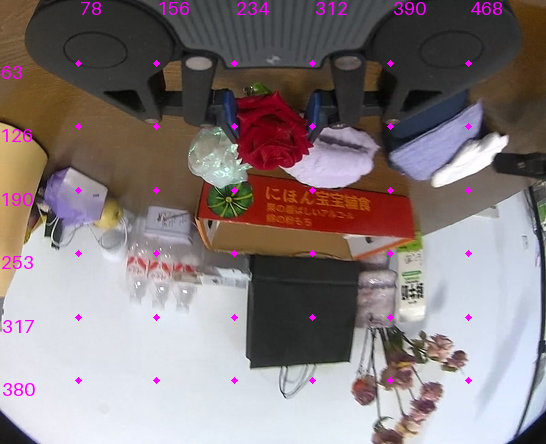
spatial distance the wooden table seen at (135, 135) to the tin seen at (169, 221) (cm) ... 27.1
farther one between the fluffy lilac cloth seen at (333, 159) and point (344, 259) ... point (344, 259)
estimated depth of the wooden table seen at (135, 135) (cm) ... 26.7
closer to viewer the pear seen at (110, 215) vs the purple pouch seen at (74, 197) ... purple pouch
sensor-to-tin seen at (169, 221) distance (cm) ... 50.3
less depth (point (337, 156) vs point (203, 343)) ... point (337, 156)
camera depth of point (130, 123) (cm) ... 24.2
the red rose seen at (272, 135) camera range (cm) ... 12.9
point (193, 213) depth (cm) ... 52.5
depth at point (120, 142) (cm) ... 27.6
